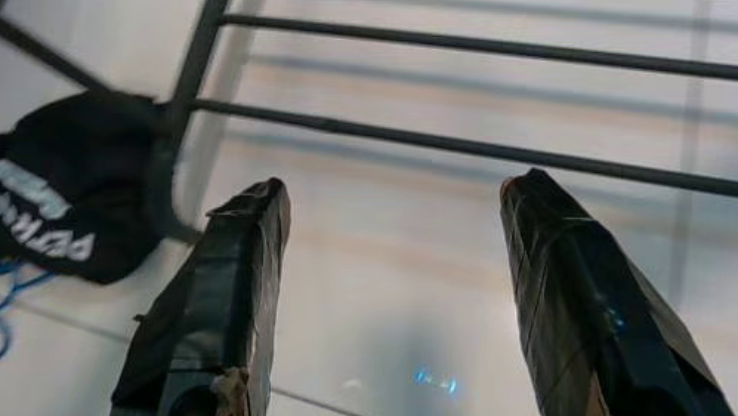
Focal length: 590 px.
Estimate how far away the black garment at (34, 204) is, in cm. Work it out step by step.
True span ≈ 21.1 cm
Edge pixels: (31, 262), (40, 109)
Span in pixels = √((40 − 31)² + (262 − 109)²) = 153 px
Distance = focal length × true span ÷ span in pixels = 590 × 21.1 ÷ 153 = 81.4 cm
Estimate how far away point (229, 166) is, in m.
0.774
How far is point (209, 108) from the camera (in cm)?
66.9
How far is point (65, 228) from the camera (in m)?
0.765
